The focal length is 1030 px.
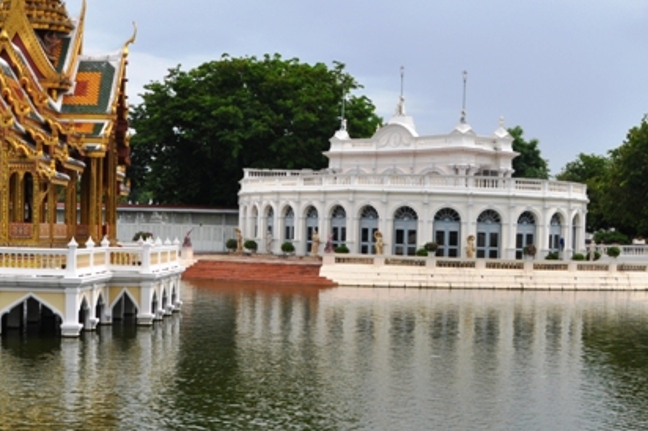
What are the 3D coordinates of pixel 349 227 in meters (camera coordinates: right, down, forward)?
(1.35, 0.63, 53.25)

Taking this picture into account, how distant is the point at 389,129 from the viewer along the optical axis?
2441 inches

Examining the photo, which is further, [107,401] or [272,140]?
[272,140]

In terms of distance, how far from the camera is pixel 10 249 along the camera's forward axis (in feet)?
75.0

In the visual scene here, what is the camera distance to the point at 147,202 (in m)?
66.2

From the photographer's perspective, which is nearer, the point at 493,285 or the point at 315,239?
the point at 493,285

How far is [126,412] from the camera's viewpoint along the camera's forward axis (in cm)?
1459

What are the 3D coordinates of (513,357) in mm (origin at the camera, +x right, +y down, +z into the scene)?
(4105, 3085, 22101)

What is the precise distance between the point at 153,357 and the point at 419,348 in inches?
250

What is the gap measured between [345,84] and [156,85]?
12211mm

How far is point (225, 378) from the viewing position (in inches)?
703

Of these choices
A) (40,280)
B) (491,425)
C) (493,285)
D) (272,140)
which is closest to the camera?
(491,425)

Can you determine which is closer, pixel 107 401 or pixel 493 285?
pixel 107 401

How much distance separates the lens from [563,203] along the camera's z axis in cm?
5489

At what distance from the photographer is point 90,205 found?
28.0 meters

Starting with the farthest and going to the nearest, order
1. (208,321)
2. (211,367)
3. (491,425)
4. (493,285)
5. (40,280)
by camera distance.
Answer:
(493,285) → (208,321) → (40,280) → (211,367) → (491,425)

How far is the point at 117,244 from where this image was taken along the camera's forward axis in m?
27.0

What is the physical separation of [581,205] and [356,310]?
90.6 ft

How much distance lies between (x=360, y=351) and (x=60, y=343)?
6.37 m

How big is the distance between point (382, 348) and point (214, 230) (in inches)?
1533

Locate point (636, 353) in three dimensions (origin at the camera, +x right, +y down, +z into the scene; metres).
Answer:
(7.20, 3.17, 23.50)

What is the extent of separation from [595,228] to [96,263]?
5425cm

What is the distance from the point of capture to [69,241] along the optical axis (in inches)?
923
